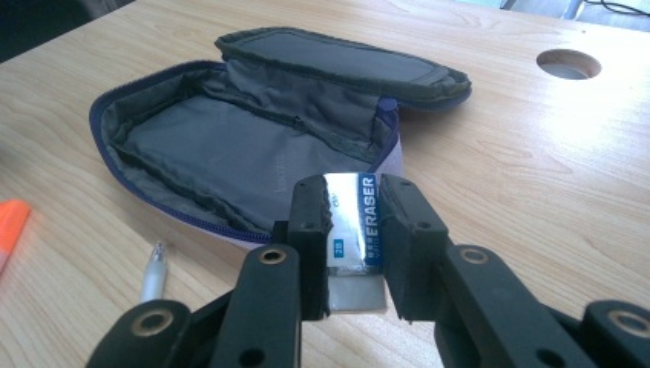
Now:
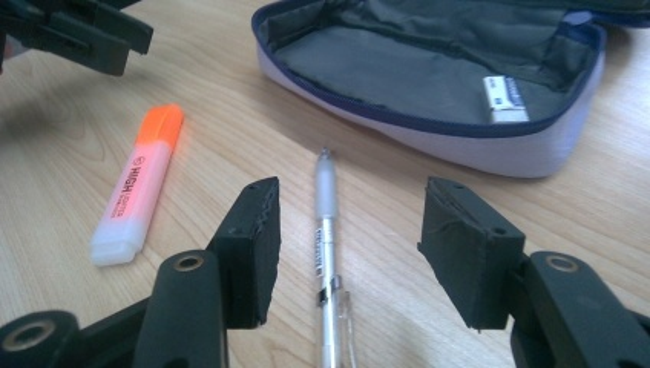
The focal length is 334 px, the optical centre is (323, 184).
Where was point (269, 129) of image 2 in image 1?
[116, 220]
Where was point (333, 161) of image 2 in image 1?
[167, 258]
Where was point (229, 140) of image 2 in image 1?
[73, 235]
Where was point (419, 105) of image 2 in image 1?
[254, 191]
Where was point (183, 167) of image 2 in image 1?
[18, 272]
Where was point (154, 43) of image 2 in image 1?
[16, 114]
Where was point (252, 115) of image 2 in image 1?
[102, 204]
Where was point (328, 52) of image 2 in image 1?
[185, 129]
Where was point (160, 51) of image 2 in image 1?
[21, 123]
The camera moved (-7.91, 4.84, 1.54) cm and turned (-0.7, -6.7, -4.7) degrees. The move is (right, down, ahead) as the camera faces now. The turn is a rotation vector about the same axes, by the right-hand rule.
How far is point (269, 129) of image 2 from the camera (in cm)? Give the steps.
Match in image 1: (116, 220)
Lens distortion: small
Without the rotation = (116, 220) rotated by (0.7, 6.7, 4.7) degrees = (165, 199)
Shift in x = 165 − 269 = -104 px
Pixels from centre = 165 − 323 = -158 px
Depth = (focal length × move right − pixels from centre × move ahead) ÷ shift = (334 × (-7.91) − (-158) × 1.54) ÷ (-104) = (-2641.94 − (-243.32)) ÷ (-104) = -2398.62 ÷ (-104) = 23.1 cm
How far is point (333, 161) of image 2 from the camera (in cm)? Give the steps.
Match in image 1: (167, 258)
Lens distortion: small
Without the rotation = (167, 258) rotated by (0.7, 6.7, 4.7) degrees = (208, 240)
Shift in x = 208 − 333 = -125 px
Pixels from centre = 208 − 323 = -115 px
Depth = (focal length × move right − pixels from centre × move ahead) ÷ shift = (334 × (-7.91) − (-115) × 1.54) ÷ (-125) = (-2641.94 − (-177.1)) ÷ (-125) = -2464.84 ÷ (-125) = 19.7 cm
